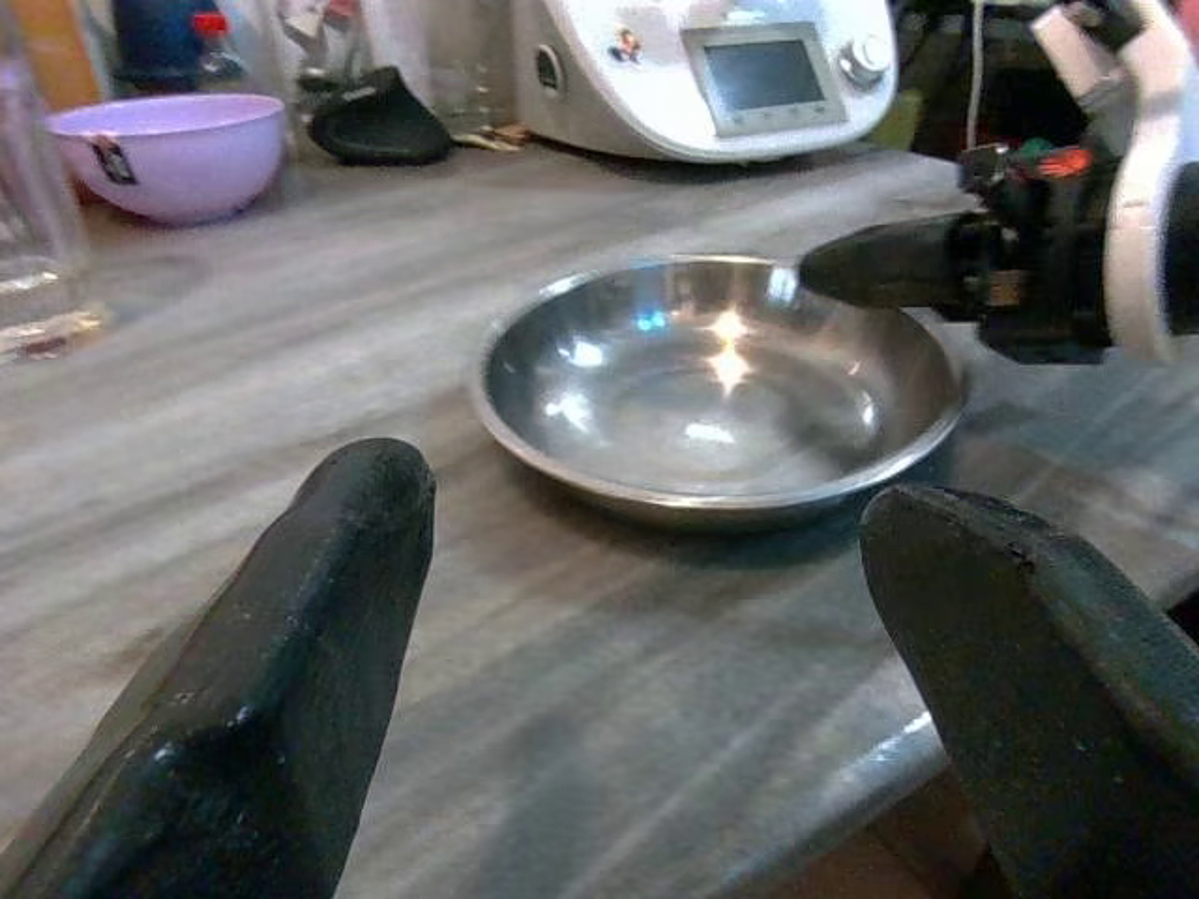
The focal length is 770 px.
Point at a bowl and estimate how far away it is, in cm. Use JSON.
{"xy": [712, 383], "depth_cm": 28.4}
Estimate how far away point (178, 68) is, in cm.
53.7
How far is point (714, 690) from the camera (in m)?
0.170
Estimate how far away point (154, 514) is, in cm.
22.8
